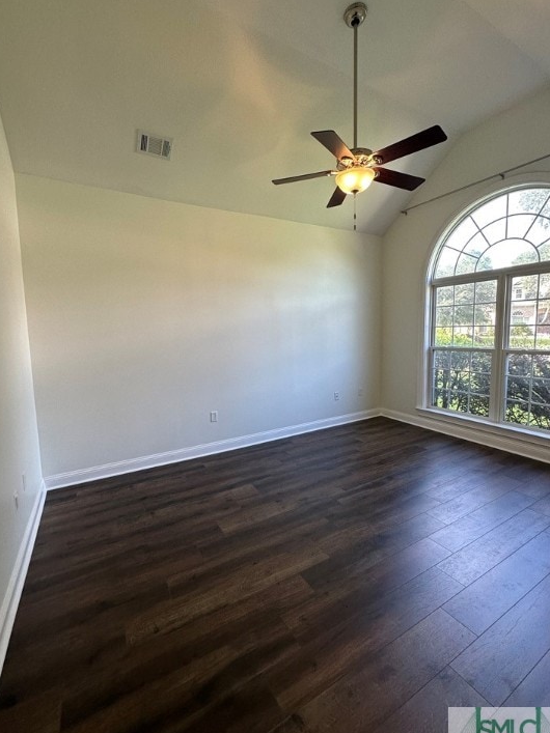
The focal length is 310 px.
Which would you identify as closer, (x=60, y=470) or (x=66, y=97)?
(x=66, y=97)

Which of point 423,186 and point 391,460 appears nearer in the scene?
point 391,460

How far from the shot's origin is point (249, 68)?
2395mm

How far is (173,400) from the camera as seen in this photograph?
345 centimetres

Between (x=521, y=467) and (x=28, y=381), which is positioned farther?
(x=521, y=467)

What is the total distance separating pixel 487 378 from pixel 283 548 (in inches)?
131

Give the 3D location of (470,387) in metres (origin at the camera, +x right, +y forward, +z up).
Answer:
(2.52, 4.13, -0.26)

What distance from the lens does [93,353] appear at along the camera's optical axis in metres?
3.02

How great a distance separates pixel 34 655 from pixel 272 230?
4038 millimetres

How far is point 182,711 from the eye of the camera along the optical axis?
123 centimetres

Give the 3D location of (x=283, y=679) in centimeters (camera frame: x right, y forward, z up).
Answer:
(3, 133, -129)

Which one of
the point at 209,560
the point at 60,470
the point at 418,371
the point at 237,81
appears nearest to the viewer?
the point at 209,560

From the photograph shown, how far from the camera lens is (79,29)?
1961 millimetres

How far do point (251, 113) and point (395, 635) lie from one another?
12.5 ft

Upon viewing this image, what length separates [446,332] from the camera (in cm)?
434

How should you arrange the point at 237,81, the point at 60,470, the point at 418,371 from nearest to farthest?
the point at 237,81 → the point at 60,470 → the point at 418,371

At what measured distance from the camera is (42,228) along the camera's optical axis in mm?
2733

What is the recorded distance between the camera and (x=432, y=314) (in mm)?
4471

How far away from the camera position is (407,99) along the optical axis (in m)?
2.95

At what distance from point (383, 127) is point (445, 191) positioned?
52.6 inches

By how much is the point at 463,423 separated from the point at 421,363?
3.12 feet

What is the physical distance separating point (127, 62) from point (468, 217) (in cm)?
388

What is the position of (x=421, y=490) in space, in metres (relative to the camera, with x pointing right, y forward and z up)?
(1.29, 2.82, -1.09)
